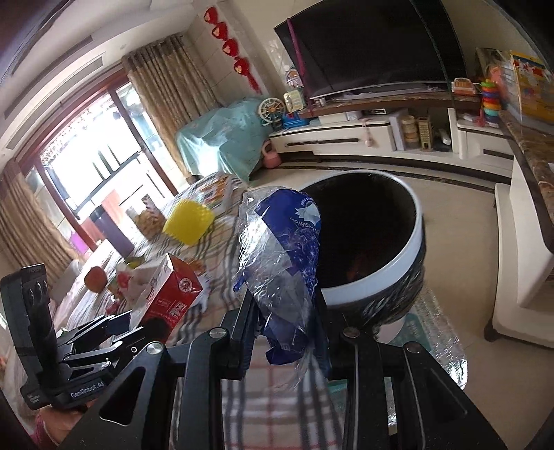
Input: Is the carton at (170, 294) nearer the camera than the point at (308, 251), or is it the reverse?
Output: The point at (308, 251)
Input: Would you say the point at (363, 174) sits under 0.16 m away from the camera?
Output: No
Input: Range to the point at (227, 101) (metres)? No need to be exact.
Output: 2.35 m
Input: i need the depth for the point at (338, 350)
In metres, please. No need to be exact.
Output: 0.07 m
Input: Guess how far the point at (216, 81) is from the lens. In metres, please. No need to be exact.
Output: 2.18 m
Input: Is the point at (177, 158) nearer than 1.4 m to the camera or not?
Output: No
